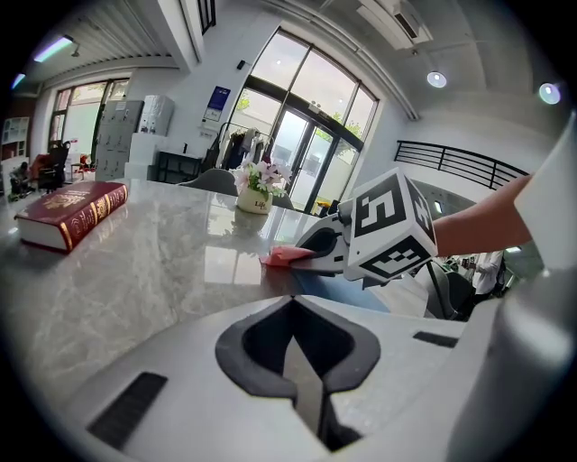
How much distance separates the camera from pixel (289, 240)? A rough figure will do. Answer in a sentence.
=> Pixel (289, 240) sits about 36 centimeters away.
Would you say pixel (400, 159) sits under 200 centimeters away from the camera? (Y/N)
=> N
distance camera pixel (327, 352)
A rough figure will do. Tell me briefly.
=> Approximately 6 centimeters.
I'd like the distance from the camera to pixel (194, 162). A rough figure will do. Answer in a sentence.
=> The depth is 200 centimeters.
What's the camera depth reading for pixel (196, 188)? A rough figure will do. Tell me briefly.
=> 89 centimeters or so.
Which is farther from the spot the photo was taken from, pixel (206, 309) or pixel (295, 151)? Tell me briefly.
=> Pixel (295, 151).
